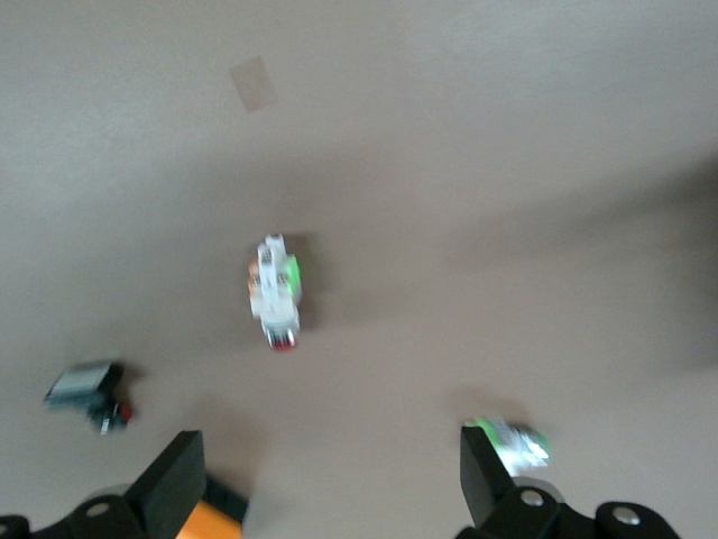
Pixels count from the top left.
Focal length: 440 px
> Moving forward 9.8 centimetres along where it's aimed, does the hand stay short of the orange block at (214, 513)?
yes
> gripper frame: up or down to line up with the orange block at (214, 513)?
down
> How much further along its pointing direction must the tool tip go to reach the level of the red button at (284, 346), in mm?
162 millimetres
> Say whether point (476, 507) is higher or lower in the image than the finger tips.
lower
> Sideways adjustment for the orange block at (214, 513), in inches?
4.9 inches left
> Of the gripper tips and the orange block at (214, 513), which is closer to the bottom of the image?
the orange block at (214, 513)
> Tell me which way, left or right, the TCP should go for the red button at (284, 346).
left
